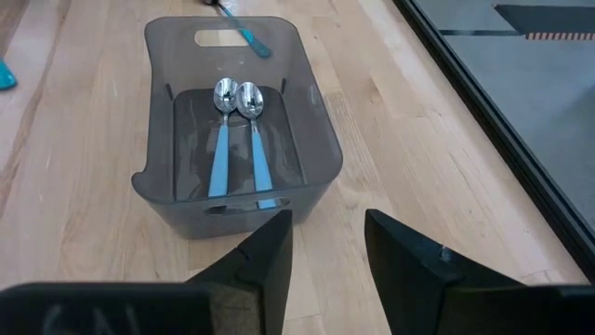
Q1. How far from the camera would you say pixel <364, 81> is? A rough figure will do. Don't use digits.
A1. thirty-nine centimetres

Q2. Which of pixel <211, 83> or pixel <563, 154> is the shorter distance from the camera?
A2. pixel <211, 83>

Q3. Work out how far pixel <189, 69> is from the camera's viewpoint. A rough figure will do. Don't use digits.
A3. thirty-two centimetres

Q4. How far off is pixel <78, 131> from whoever took this picture? A rough figure will do. Don't use digits.
A4. twenty-nine centimetres

Q5. Tell me the distance from the viewpoint to pixel <60, 270>. A rough figure will do. Don't use digits.
A5. twenty-two centimetres

Q6. depth of pixel <262, 50>
A rough figure will do. Don't use digits.
A6. thirty-two centimetres

Q7. What is the distance between pixel <78, 131> and pixel <189, 69>, measured point to point? A rough figure will do. Don't use digits.
A7. twelve centimetres

